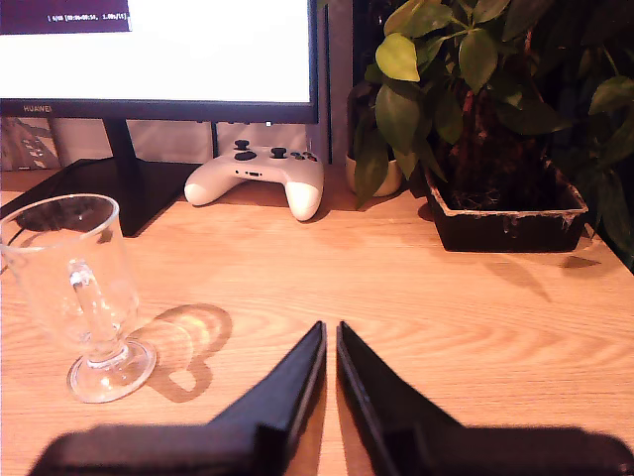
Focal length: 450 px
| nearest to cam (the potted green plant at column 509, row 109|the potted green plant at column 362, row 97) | the potted green plant at column 509, row 109 |
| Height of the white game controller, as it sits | 5 cm |
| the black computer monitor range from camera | 41 cm |
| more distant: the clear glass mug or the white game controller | the white game controller |
